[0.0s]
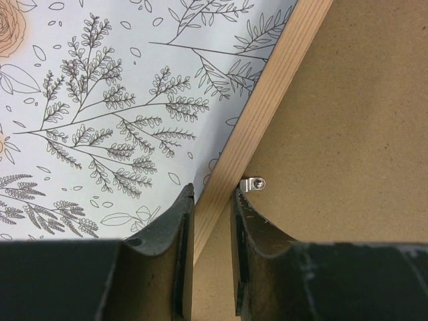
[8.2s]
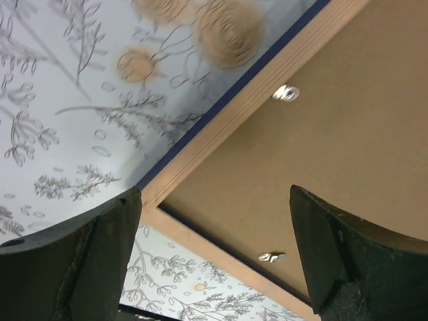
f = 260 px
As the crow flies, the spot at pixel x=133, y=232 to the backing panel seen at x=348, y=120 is 15.3 cm.
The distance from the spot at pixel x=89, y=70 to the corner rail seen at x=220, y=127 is 8.0 cm.
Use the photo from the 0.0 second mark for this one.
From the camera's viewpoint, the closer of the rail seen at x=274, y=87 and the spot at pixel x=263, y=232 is the spot at pixel x=263, y=232.
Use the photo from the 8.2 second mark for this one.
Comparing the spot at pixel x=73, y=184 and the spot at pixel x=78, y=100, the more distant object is the spot at pixel x=73, y=184.
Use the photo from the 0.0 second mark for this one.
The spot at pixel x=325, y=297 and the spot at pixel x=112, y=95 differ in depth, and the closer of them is the spot at pixel x=325, y=297.
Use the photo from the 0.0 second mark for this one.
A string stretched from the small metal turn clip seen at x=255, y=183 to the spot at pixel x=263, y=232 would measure 7.3 cm.
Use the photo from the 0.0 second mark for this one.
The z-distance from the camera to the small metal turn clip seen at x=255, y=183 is 15.7 cm.
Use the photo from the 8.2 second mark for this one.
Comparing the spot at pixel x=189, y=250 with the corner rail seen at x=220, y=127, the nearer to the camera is the corner rail seen at x=220, y=127.
